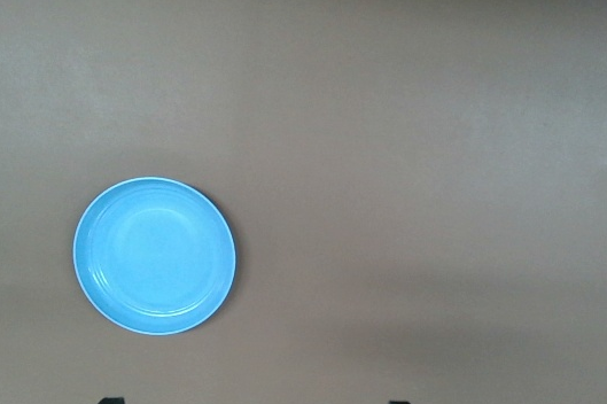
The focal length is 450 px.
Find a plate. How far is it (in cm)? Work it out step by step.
Location: (155, 256)
Endpoints: (72, 255), (235, 255)
Span in the image = 235 - 72 = 163 px
True span ≈ 20.1 cm
Depth = focal length · true span / span in the image = 450 · 20.1 / 163 = 55.5 cm
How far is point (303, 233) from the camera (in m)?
0.573
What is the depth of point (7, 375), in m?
0.592
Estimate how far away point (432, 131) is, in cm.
55.7
